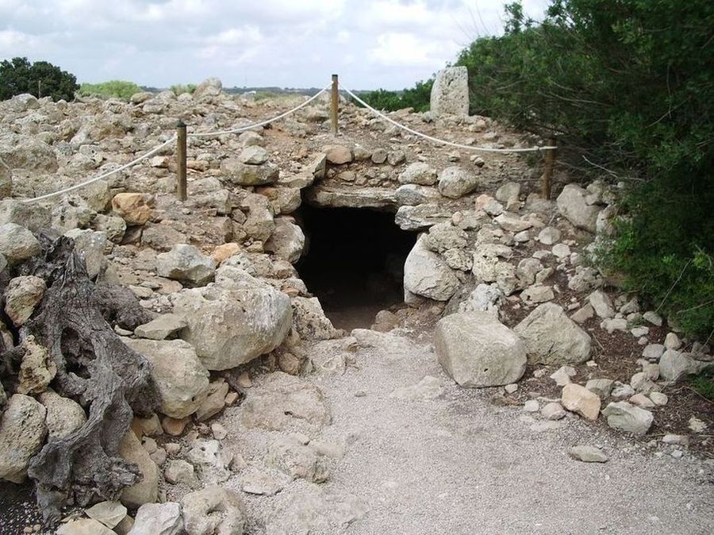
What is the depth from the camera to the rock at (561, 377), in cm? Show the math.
Edges: (555, 382), (574, 368)
True size across the view ≈ 14.0 cm
Size in pixels = √((574 − 555)² + (382 − 368)²) = 24 px
Focal length ≈ 720 px
Distance = focal length × true size ÷ size in pixels = 720 × 14.0 ÷ 24 = 420.0 cm
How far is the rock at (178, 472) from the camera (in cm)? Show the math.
Edges: (164, 474), (196, 474)
True size across the view ≈ 14.6 cm
Size in pixels = 196 − 164 = 32 px
Distance = focal length × true size ÷ size in pixels = 720 × 14.6 ÷ 32 = 328.5 cm
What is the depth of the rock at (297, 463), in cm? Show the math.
Edges: (269, 447), (329, 475)
True size across the view ≈ 30.5 cm
Size in pixels = √((329 − 269)² + (475 − 447)²) = 66 px
Distance = focal length × true size ÷ size in pixels = 720 × 30.5 ÷ 66 = 332.7 cm
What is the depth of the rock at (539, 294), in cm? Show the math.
Edges: (520, 298), (552, 289)
True size across the view ≈ 23.8 cm
Size in pixels = √((552 − 520)² + (298 − 289)²) = 33 px
Distance = focal length × true size ÷ size in pixels = 720 × 23.8 ÷ 33 = 519.3 cm
